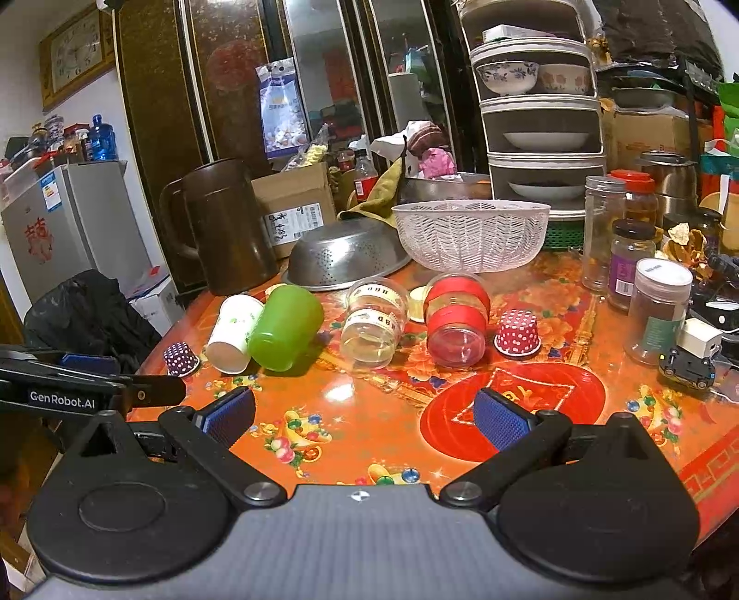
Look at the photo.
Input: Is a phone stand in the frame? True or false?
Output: False
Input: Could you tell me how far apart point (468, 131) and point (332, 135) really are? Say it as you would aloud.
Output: Fifty-one centimetres
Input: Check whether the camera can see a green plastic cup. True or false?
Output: True
